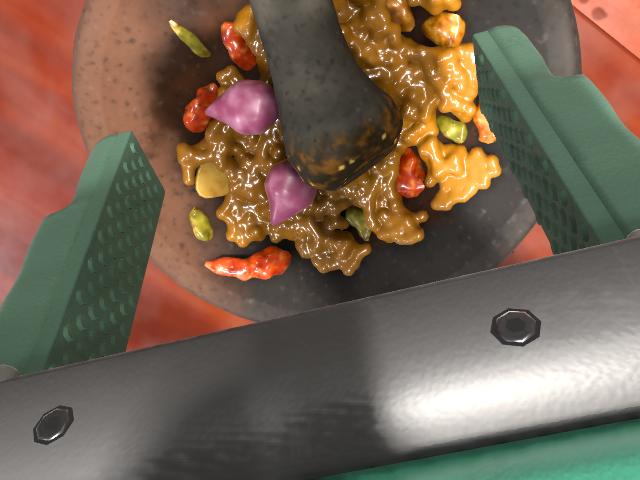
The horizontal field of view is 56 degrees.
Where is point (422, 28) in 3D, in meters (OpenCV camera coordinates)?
(0.046, -0.094, 0.270)

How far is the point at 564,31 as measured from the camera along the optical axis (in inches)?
9.73

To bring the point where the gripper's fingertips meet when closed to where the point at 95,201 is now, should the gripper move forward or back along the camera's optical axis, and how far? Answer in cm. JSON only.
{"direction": "back", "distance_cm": 2.2}

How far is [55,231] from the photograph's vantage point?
0.397ft

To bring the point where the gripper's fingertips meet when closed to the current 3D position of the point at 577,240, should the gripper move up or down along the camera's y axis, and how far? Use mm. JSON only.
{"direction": "down", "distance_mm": 30}

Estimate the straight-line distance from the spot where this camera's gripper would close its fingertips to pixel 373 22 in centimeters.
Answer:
13.5

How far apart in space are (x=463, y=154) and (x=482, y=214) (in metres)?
0.030

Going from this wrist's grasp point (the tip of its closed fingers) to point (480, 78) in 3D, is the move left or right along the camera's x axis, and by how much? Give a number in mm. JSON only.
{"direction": "right", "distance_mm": 39}

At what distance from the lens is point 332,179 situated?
0.856 feet

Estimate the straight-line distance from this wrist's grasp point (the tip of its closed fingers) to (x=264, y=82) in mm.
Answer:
134

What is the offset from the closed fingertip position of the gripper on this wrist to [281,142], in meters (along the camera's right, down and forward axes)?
(-0.015, -0.017, 0.144)

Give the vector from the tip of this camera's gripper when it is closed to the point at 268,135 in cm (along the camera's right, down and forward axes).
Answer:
(-2.2, -2.1, 14.4)

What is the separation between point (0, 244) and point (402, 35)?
27.2 cm

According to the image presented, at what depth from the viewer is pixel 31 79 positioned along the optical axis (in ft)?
1.086

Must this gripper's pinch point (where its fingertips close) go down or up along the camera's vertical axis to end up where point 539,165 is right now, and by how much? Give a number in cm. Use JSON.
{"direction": "down", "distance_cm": 1.7}

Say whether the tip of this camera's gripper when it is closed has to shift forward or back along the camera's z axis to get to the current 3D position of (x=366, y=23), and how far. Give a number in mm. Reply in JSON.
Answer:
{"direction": "forward", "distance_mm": 116}

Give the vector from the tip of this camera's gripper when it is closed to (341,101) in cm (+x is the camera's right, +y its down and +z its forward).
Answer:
(1.2, -2.7, 9.9)

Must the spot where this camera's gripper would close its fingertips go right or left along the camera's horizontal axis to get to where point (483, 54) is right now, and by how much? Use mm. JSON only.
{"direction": "right", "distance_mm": 38}

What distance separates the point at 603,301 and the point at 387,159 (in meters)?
0.239

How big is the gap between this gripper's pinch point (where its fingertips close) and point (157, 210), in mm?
44
